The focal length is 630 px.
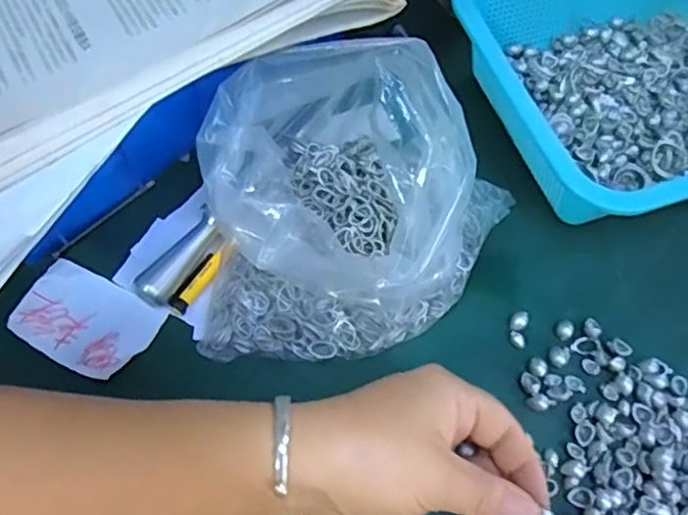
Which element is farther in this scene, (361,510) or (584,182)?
(584,182)

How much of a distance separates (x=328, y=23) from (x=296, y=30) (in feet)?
0.070

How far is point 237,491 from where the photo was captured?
0.258m

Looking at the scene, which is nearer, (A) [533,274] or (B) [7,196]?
(B) [7,196]

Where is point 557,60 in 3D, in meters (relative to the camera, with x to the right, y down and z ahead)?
(0.151, -0.140, 0.446)

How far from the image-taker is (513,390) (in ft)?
1.162

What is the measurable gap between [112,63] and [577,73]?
306 mm

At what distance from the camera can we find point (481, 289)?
0.373 metres

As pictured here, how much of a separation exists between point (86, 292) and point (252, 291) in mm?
97

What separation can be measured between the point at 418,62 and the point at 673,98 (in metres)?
0.226

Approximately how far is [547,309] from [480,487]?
0.140 m

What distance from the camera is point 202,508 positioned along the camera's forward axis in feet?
0.862

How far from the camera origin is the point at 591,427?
1.119 ft

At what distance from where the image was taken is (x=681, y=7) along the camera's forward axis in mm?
476

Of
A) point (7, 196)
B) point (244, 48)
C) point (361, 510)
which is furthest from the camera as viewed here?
point (244, 48)

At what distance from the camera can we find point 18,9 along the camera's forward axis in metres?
0.317

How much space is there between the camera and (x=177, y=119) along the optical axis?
1.258 ft

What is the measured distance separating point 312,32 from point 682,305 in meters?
0.275

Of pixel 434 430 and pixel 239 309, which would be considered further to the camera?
pixel 239 309

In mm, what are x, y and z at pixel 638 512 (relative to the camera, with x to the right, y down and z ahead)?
(150, 130, 320)

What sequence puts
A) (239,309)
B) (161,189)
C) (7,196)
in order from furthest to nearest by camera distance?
(161,189) > (239,309) > (7,196)

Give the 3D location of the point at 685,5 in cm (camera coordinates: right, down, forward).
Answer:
(25.9, -19.2, 47.7)

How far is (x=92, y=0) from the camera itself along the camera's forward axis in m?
0.316
